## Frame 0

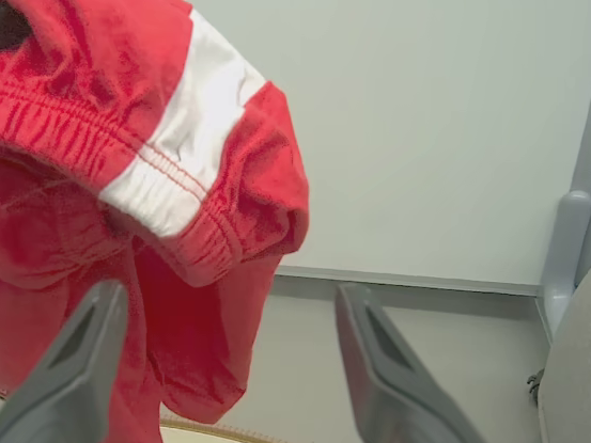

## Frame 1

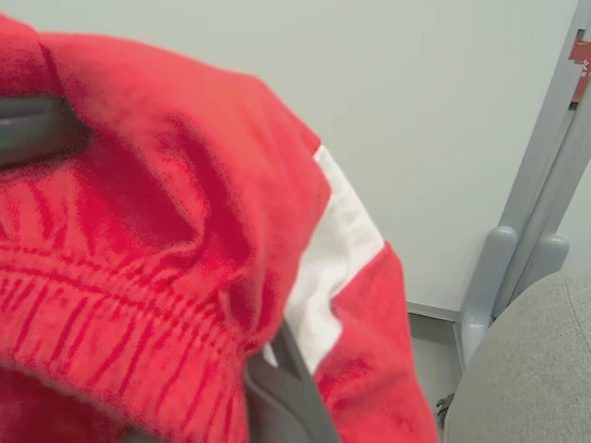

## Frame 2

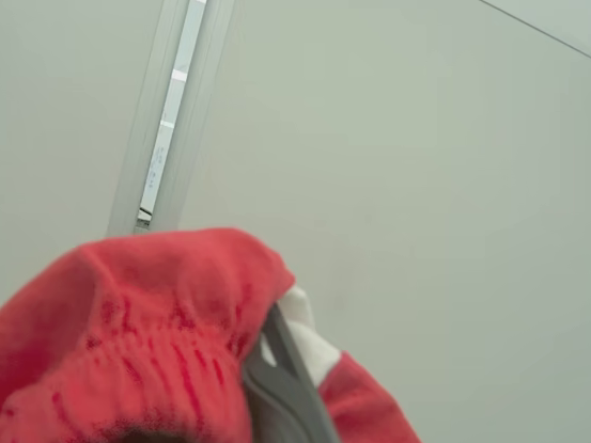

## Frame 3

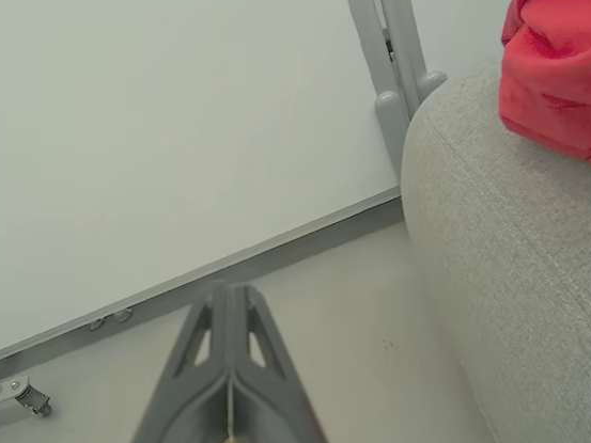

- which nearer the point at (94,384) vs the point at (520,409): the point at (520,409)
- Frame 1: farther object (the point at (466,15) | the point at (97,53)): the point at (466,15)
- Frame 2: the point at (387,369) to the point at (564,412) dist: 36.8 cm
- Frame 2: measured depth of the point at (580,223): 96.3 cm
